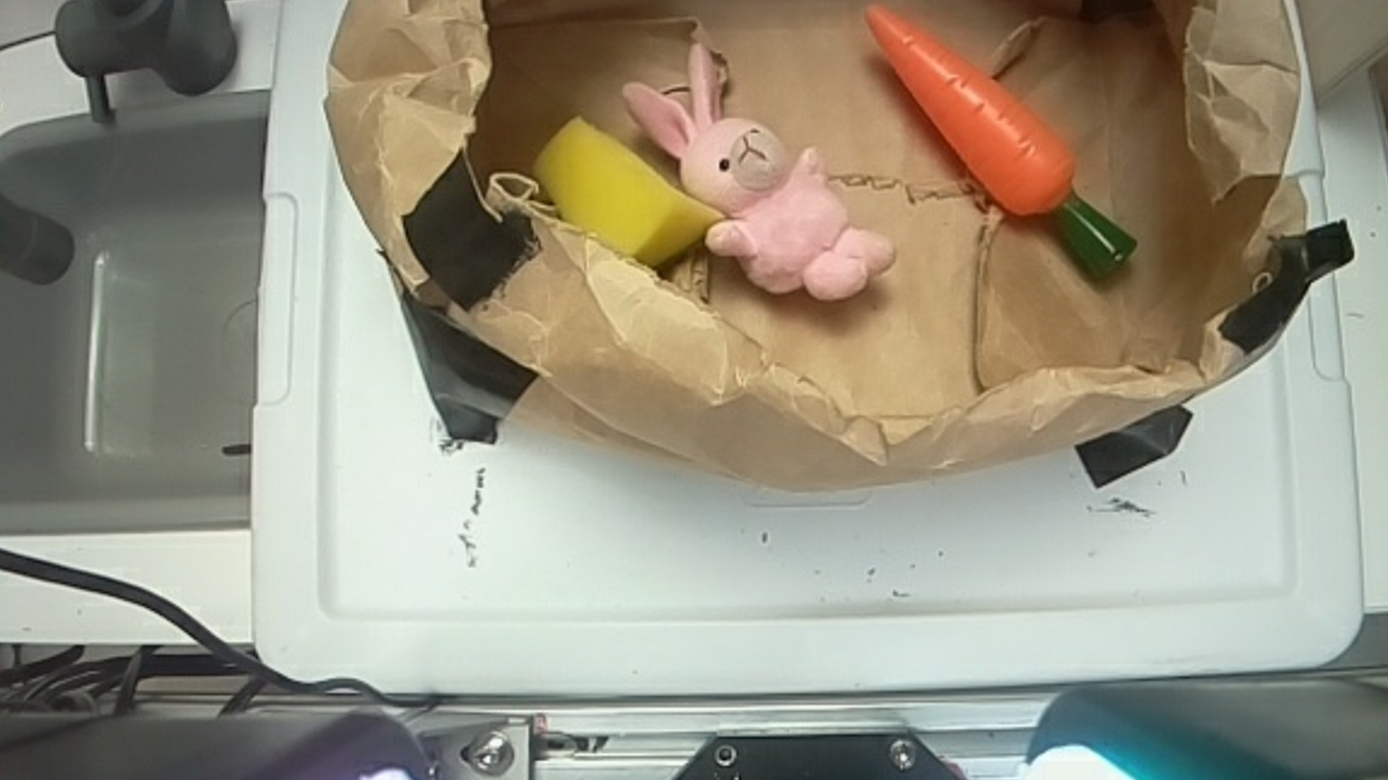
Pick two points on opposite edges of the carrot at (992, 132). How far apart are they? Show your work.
Actual size ≈ 13.0 cm
Edges: (869, 9), (1121, 262)
Apparent size = √((1121 − 869)² + (262 − 9)²) = 357 px
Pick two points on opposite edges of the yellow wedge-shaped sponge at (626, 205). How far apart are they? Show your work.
Actual size ≈ 6.0 cm
Edges: (545, 147), (684, 247)
Apparent size = √((684 − 545)² + (247 − 147)²) = 171 px
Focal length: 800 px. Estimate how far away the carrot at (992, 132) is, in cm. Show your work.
Distance from the camera = focal length × actual size ÷ apparent size = 800 × 13.0 ÷ 357 = 29.1 cm
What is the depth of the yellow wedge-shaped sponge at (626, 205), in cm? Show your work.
Distance from the camera = focal length × actual size ÷ apparent size = 800 × 6.0 ÷ 171 = 28.1 cm
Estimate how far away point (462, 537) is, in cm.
29.3
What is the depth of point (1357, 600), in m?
0.28
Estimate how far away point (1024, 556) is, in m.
0.29
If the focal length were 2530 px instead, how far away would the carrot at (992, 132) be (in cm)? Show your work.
Distance from the camera = focal length × actual size ÷ apparent size = 2530 × 13.0 ÷ 357 = 92.1 cm
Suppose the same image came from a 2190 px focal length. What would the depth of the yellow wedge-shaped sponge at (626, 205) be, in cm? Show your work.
Distance from the camera = focal length × actual size ÷ apparent size = 2190 × 6.0 ÷ 171 = 76.8 cm
